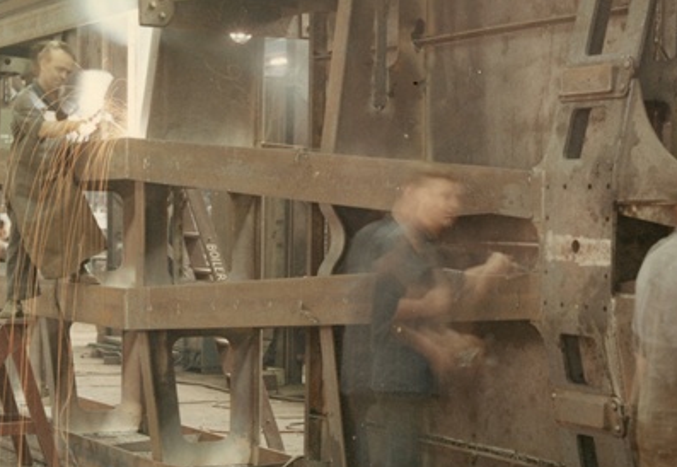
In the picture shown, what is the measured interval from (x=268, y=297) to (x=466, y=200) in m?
1.50

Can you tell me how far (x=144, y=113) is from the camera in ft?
26.5

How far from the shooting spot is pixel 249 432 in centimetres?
820

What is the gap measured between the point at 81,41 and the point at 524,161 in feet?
13.3

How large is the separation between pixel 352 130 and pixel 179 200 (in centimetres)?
315

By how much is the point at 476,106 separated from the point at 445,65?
12.6 inches

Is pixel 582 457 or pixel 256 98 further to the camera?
pixel 256 98

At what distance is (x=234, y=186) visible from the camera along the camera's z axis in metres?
7.30

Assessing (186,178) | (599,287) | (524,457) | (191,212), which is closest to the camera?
(599,287)

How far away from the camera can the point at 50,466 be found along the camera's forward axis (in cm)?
867

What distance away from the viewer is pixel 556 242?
217 inches

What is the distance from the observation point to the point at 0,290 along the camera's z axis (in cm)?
946

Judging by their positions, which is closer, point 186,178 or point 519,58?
point 519,58

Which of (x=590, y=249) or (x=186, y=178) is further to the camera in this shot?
(x=186, y=178)

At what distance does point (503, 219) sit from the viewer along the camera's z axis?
6361mm

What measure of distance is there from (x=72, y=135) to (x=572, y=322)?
3.88 metres

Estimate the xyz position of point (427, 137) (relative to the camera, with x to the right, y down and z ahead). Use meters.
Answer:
(0.42, -0.46, 6.95)

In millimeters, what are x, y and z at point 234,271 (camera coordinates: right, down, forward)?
(-550, 205, 7874)

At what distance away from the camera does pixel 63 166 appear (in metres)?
8.39

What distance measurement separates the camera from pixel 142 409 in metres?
9.18

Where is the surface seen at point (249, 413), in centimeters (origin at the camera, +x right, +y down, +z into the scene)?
(-49, 100, 820)

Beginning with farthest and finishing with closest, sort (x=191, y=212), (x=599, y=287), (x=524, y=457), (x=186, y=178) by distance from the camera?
(x=191, y=212), (x=186, y=178), (x=524, y=457), (x=599, y=287)

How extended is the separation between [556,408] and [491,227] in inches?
46.4
